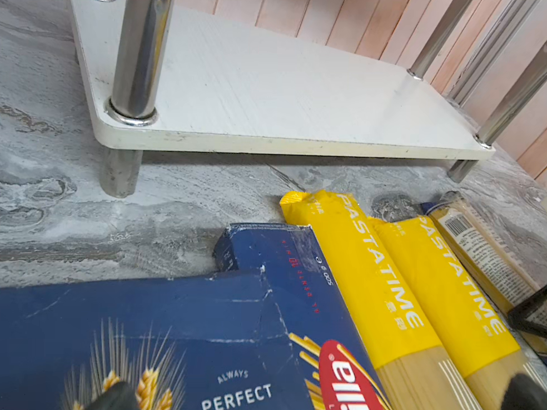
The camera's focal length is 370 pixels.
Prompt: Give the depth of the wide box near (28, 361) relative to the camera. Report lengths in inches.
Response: Roughly 5.5 in from the viewpoint.

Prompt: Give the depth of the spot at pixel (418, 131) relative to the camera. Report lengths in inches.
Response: Roughly 16.6 in from the viewpoint.

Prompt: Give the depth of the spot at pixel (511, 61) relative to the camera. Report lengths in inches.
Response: Roughly 30.3 in from the viewpoint.

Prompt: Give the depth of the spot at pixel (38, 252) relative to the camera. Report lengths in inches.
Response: Roughly 9.5 in from the viewpoint.

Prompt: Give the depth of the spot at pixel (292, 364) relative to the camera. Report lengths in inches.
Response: Roughly 6.7 in from the viewpoint.

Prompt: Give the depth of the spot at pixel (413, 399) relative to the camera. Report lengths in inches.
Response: Roughly 9.0 in from the viewpoint.

